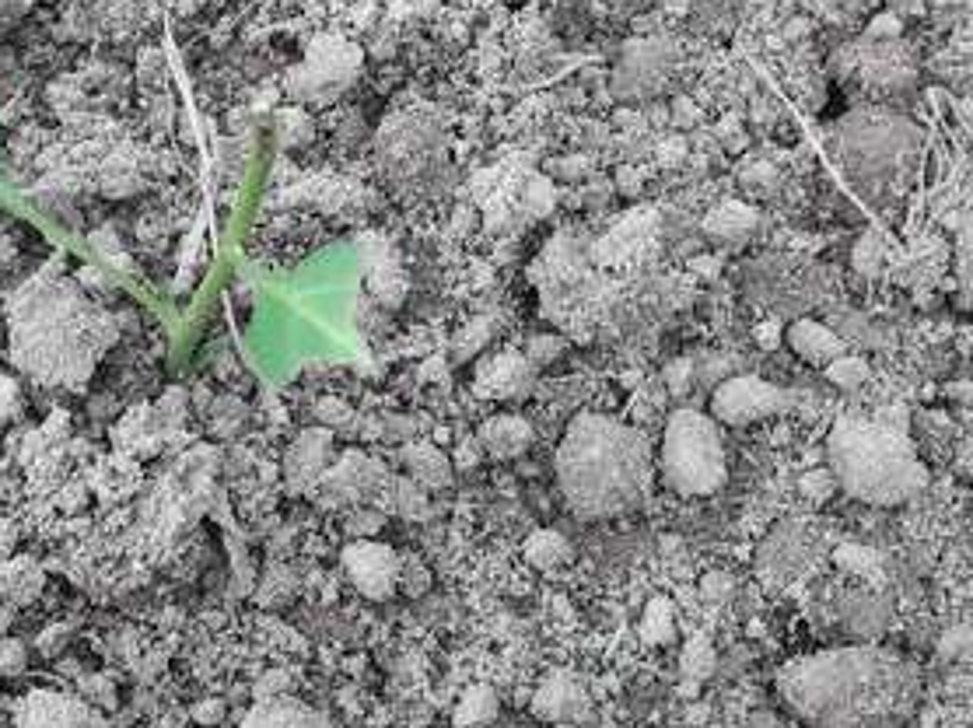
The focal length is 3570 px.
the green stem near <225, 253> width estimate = 0.6 centimetres
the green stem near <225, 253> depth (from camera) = 74.5 centimetres
